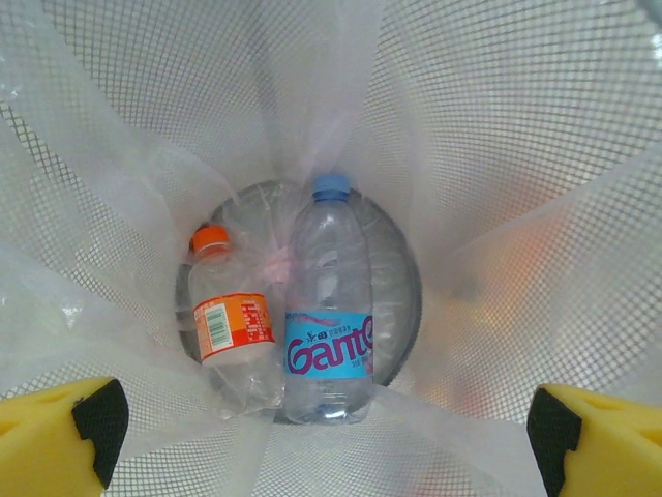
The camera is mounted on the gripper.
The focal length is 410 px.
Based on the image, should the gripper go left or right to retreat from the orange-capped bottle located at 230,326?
right
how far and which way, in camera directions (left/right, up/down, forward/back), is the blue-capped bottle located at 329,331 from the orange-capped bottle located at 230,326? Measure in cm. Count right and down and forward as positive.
7.4, 0.4, 0.1
